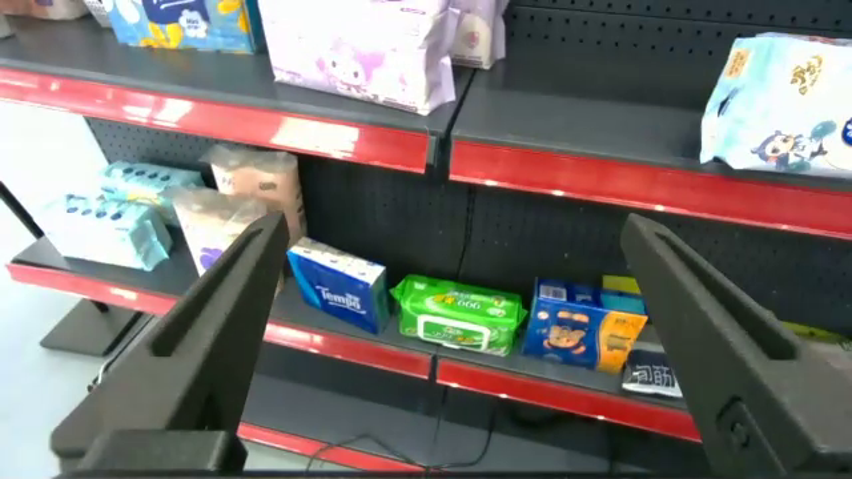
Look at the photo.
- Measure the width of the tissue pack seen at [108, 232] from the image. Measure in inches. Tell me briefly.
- 4 inches
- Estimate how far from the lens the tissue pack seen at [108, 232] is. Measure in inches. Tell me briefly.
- Around 29 inches.
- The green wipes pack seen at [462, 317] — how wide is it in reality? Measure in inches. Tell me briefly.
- Best guess: 4 inches.
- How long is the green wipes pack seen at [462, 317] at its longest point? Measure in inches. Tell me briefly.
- close to 7 inches
